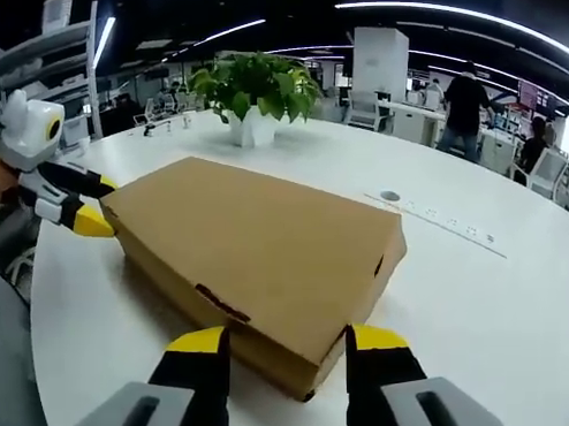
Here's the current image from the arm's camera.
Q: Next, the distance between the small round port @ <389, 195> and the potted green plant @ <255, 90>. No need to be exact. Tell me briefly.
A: approx 0.43 m
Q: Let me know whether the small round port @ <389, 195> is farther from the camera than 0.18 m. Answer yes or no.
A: Yes.
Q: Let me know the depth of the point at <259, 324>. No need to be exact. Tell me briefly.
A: 0.10 m.
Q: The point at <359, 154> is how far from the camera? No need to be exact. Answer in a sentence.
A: The camera is 0.65 m from the point at <359, 154>.
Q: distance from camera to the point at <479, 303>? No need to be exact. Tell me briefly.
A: Maybe 0.20 m.
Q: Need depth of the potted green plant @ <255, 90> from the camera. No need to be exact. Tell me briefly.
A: 0.58 m, roughly.
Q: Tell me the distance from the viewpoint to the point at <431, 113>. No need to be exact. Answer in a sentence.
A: The depth is 2.56 m.
